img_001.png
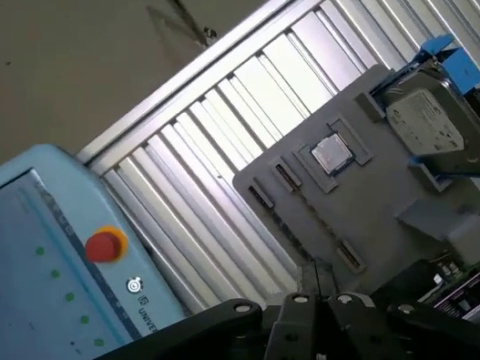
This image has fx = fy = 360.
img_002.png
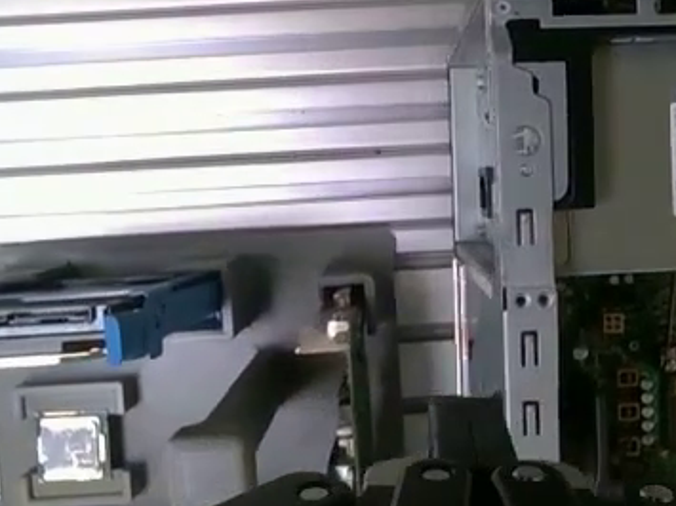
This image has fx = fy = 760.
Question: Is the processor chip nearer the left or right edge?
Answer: Left.

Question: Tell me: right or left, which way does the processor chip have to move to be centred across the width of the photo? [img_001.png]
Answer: Left.

